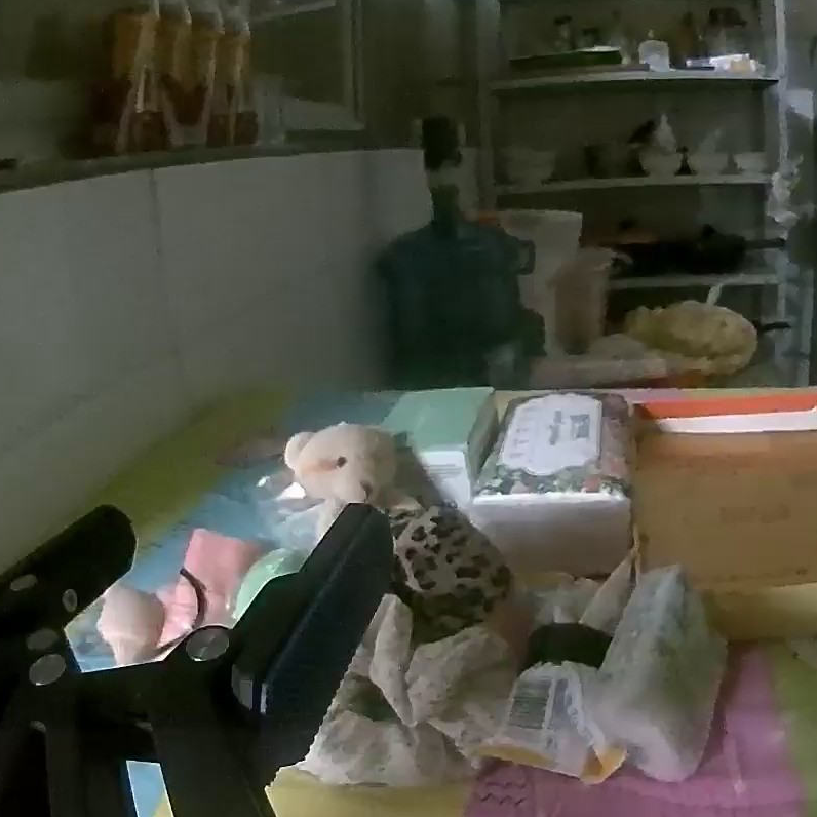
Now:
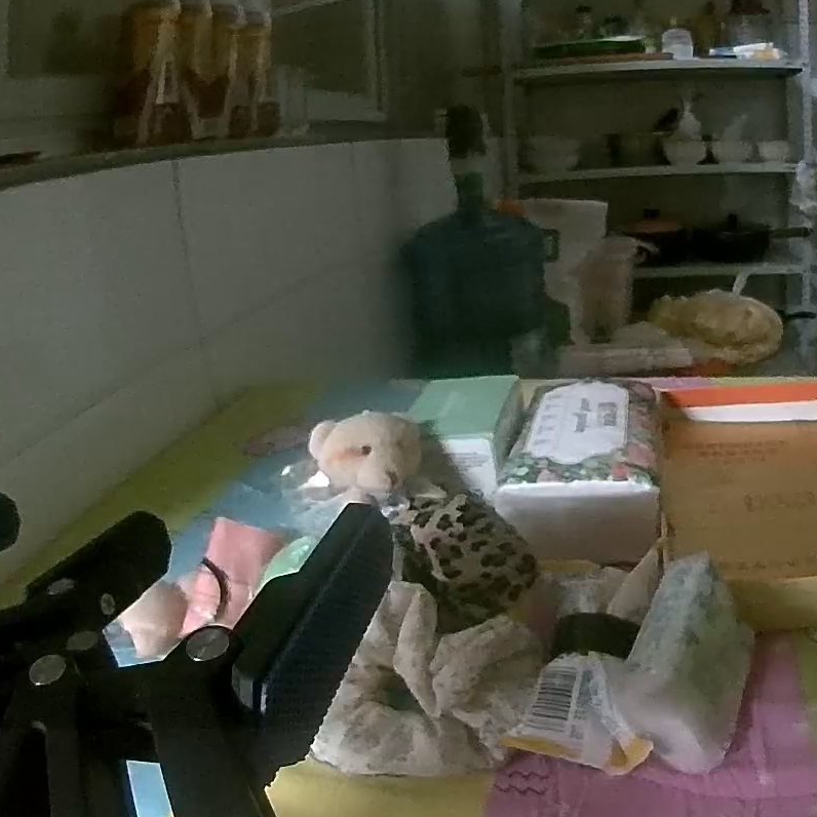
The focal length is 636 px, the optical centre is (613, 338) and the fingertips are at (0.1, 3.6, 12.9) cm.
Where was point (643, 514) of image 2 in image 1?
[616, 526]
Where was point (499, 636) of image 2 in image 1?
[474, 647]
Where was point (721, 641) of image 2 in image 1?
[694, 651]
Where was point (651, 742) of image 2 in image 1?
[625, 751]
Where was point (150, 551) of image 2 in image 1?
[115, 550]
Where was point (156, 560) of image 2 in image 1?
[120, 559]
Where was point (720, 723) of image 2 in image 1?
[694, 731]
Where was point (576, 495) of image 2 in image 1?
[550, 507]
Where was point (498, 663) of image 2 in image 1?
[473, 674]
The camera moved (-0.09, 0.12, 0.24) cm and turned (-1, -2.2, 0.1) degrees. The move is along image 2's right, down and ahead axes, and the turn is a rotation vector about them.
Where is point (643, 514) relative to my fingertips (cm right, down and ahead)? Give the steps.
Match in image 1: (616, 526)
Lens distortion: small
With the camera's turn undone = (616, 526) rotated by (1, 2.2, -0.1) degrees = (641, 514)
Shift in x = 641 - 643 = -2 px, too small to triangulate
Estimated depth ≈ 31.5 cm
Right of the camera ≈ 1.5 cm
Down from the camera ≈ 9.0 cm
Offset = (right, down, depth) - fingertips = (1.5, 9.0, 31.5) - (0.1, 3.6, 12.9) = (1.4, 5.4, 18.6) cm
If I closed now, would that point be between the fingertips? no
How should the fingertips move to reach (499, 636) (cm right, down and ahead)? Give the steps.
Match in image 1: (474, 647)
Lens distortion: too large to triangulate
Estimated depth ≈ 22.0 cm
Right of the camera ≈ -4.4 cm
Down from the camera ≈ 11.3 cm
Offset = (right, down, depth) - fingertips = (-4.4, 11.3, 22.0) - (0.1, 3.6, 12.9) = (-4.5, 7.7, 9.1) cm
If I closed now, would that point be between the fingertips? no
